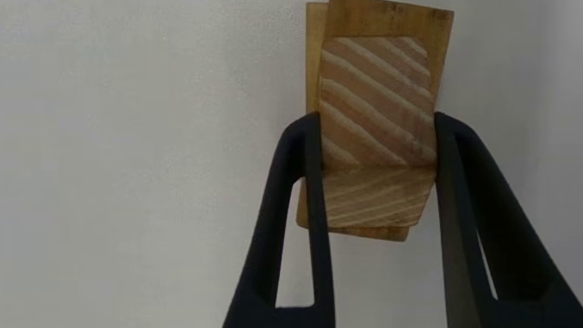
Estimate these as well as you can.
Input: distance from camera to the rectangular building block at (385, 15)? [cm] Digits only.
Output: 12.3
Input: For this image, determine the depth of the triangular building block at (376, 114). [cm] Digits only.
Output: 11.7
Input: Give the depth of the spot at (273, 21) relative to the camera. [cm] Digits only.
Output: 16.9
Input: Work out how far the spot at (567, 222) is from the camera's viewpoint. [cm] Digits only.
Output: 18.0
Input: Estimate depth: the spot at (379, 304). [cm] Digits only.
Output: 19.4
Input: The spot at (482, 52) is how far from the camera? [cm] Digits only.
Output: 16.6
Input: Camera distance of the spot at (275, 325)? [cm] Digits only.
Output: 8.0
